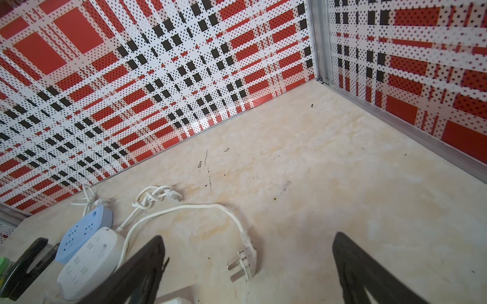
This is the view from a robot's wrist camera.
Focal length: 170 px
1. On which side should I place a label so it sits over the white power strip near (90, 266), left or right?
left
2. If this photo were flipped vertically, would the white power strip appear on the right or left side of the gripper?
left
